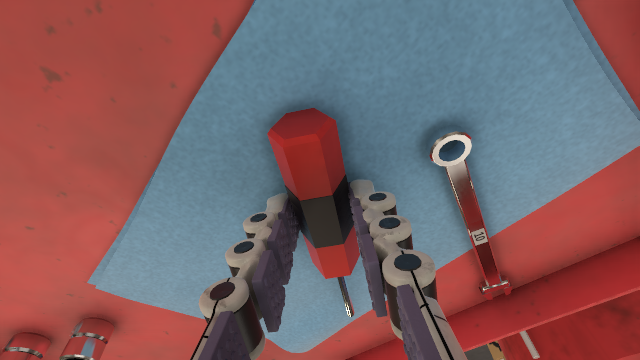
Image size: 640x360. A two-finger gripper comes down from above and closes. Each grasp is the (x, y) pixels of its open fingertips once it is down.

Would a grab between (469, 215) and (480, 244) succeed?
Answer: No

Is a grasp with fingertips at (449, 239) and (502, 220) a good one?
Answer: Yes

